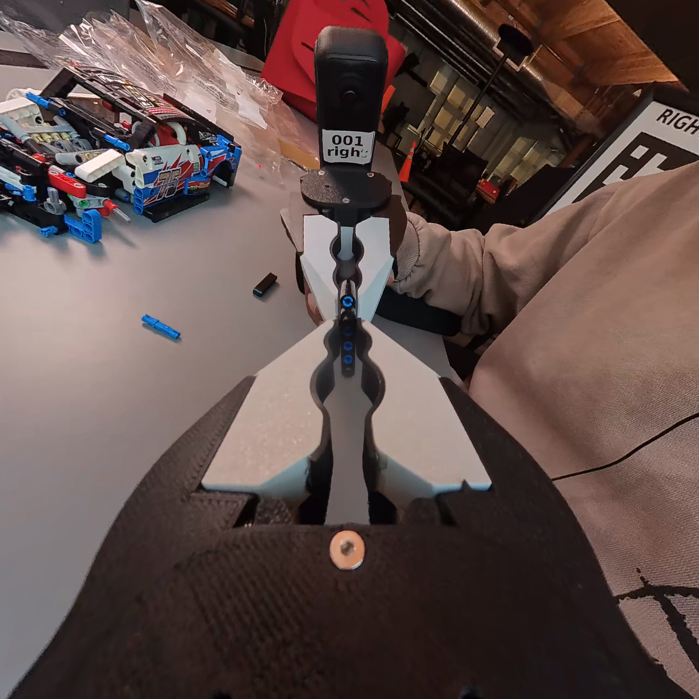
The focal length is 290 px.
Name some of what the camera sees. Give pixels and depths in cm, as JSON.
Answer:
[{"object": "car", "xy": [113, 151], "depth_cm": 23.0}, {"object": "black beam", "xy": [347, 351], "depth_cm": 14.5}, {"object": "table", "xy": [113, 397], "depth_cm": 15.5}, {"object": "loose pin", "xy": [161, 327], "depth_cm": 19.2}]

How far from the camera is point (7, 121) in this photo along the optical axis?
0.202m

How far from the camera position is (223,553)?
49 mm

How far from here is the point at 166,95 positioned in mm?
349

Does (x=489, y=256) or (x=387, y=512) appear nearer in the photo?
(x=387, y=512)

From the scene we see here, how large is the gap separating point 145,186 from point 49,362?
0.579 ft

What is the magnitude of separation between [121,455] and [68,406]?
3.6cm

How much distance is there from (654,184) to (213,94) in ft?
1.778

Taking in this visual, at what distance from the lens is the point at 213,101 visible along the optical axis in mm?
426

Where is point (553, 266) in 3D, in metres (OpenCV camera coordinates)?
(0.231, -0.094, 0.332)

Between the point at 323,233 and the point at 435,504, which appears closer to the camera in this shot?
the point at 435,504

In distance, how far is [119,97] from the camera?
24.5 centimetres

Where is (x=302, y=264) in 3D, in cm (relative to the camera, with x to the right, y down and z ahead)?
(-3.2, -5.8, 19.8)

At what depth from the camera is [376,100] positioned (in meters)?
0.194

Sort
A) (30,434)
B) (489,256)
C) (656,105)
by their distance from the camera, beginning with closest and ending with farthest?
(30,434), (489,256), (656,105)

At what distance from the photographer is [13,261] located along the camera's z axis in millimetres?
178

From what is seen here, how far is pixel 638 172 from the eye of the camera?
582 millimetres

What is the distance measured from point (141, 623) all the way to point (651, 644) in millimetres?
235
